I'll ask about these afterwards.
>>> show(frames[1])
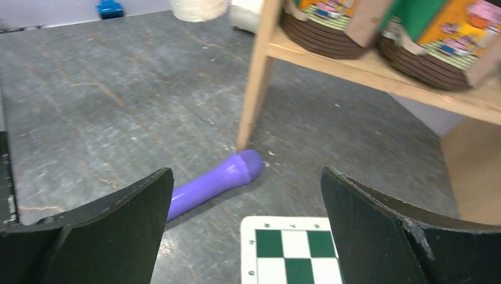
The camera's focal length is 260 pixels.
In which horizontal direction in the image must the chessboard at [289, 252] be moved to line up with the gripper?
left
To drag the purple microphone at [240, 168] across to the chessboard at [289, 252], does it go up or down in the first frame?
down
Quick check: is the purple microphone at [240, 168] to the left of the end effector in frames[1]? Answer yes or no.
Yes
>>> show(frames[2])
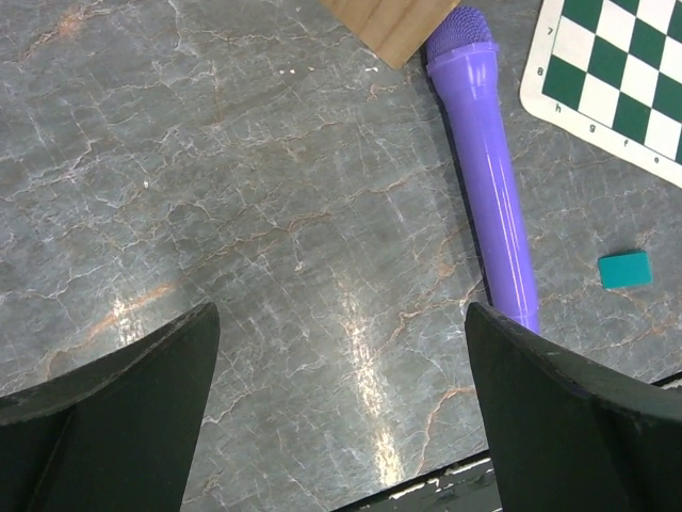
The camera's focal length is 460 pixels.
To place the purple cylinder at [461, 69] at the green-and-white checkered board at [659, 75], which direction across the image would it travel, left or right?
right
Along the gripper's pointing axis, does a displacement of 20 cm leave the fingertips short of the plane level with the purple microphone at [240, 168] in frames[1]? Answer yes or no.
No
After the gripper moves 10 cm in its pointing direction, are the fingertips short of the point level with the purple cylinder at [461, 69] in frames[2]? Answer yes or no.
Yes
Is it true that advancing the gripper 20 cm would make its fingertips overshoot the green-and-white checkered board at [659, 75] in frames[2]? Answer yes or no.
No
